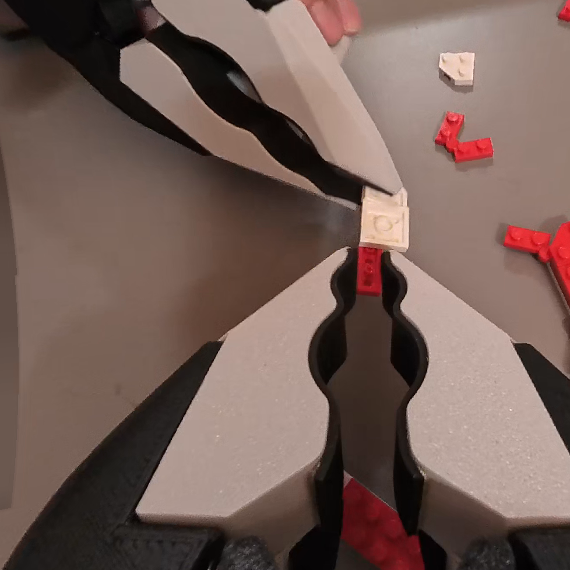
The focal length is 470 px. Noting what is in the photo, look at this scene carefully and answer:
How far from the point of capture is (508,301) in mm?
163

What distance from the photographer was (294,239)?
0.202 m

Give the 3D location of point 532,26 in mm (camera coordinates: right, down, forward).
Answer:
(118, -123, 206)

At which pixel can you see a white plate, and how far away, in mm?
(386,228), 151 mm

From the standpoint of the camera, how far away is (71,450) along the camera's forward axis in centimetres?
19.7

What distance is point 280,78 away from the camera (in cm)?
14.1

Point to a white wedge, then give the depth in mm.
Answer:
[458, 67], 206 mm

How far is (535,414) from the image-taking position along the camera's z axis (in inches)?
2.85

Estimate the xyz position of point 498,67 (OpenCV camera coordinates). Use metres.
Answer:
(0.100, -0.101, 0.203)

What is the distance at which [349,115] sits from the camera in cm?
14.3

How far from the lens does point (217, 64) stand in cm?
17.1

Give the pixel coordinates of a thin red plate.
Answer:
(369, 272)

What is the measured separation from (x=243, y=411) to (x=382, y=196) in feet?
0.322

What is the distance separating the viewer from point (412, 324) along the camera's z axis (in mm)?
98
